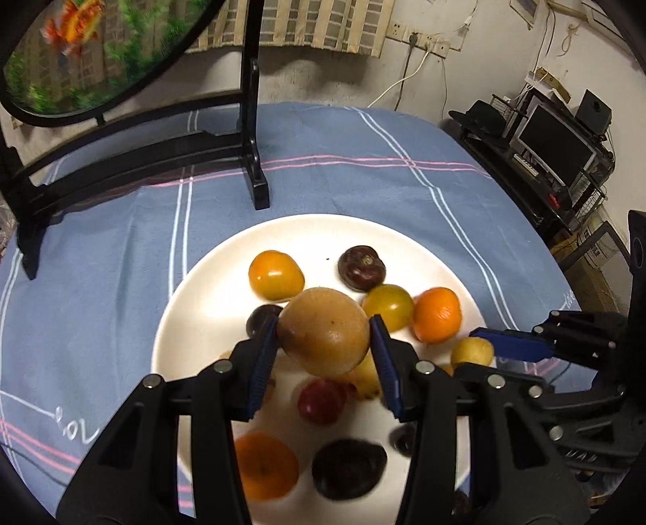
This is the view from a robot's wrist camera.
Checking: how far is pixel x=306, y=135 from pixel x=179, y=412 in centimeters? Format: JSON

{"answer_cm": 36.9}

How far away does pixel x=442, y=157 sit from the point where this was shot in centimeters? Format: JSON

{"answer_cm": 37.1}

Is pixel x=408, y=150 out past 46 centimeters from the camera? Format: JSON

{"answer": false}

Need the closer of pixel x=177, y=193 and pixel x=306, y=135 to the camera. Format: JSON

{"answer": "pixel x=177, y=193"}

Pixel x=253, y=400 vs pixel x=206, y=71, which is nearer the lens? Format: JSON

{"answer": "pixel x=253, y=400"}

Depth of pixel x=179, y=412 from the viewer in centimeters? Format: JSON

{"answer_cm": 6.3}

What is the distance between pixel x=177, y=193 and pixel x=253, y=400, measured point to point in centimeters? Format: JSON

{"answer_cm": 26.8}

